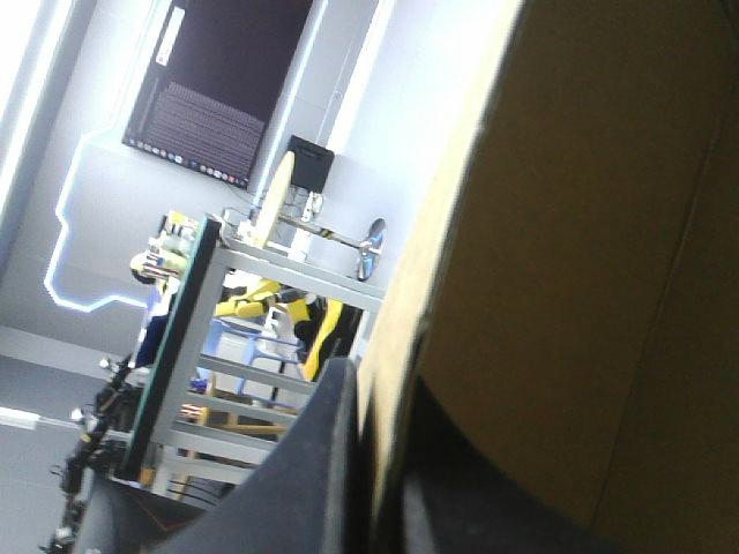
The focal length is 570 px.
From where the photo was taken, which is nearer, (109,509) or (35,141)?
(109,509)

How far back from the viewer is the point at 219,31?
22.115 feet

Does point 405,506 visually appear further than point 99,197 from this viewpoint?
No

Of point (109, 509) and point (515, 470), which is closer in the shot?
point (515, 470)

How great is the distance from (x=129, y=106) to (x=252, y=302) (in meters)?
4.087

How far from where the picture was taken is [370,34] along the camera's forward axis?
7042 mm

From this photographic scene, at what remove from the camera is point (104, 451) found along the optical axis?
1.928m

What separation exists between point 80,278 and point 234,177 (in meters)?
2.088

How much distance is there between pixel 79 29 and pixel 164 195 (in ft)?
6.473

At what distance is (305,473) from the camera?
0.075m

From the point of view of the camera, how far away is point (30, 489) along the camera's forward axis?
169.64 inches

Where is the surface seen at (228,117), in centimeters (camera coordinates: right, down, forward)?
(-162.7, -156.5, 681.2)

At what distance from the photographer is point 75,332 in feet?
21.592

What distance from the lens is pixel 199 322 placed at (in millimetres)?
1820

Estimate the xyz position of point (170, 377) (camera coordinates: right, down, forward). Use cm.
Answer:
(-60.5, 40.4, 178.6)

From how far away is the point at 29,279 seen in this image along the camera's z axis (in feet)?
21.128

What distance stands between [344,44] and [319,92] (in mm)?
679
